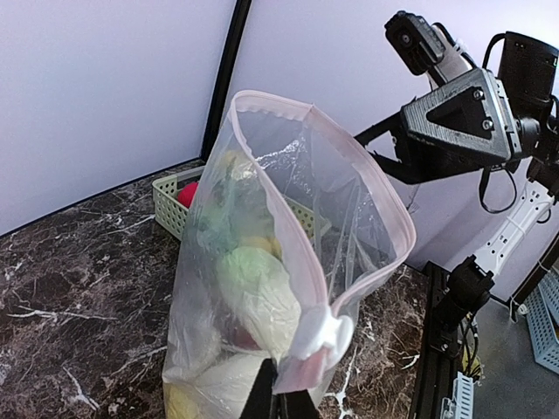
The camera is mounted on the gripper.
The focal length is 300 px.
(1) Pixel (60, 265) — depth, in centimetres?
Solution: Somewhere near 39.4 centimetres.
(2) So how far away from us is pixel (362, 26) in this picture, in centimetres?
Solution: Roughly 59.5 centimetres.
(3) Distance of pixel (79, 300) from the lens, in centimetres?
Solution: Estimated at 35.7 centimetres.
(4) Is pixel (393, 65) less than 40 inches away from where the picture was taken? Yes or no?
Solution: yes
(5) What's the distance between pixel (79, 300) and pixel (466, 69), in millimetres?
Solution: It comes to 527 millimetres.
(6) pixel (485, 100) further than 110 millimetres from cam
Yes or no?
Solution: yes
